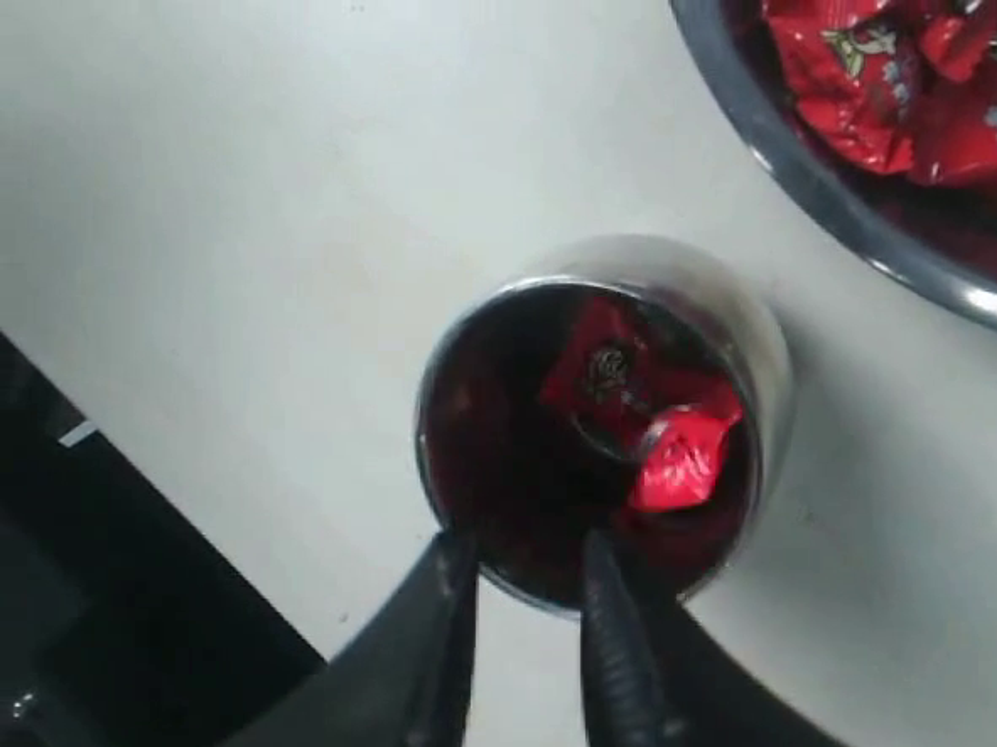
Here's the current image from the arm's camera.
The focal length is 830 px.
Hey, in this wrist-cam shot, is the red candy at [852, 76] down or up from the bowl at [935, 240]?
Up.
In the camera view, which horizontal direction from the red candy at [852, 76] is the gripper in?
Left.
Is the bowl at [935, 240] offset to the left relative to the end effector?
No.
